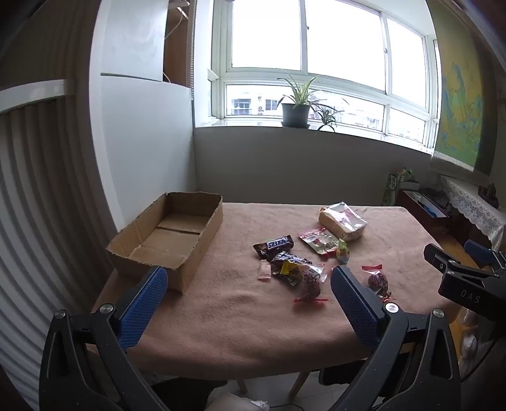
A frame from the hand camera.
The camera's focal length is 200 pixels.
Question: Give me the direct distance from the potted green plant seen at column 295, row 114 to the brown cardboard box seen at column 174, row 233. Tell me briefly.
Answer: Best guess: 77.3 centimetres.

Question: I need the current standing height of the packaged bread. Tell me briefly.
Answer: I'd say 4.0 centimetres.

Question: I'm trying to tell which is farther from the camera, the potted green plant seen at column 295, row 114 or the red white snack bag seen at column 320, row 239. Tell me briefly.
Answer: The potted green plant, I'd say.

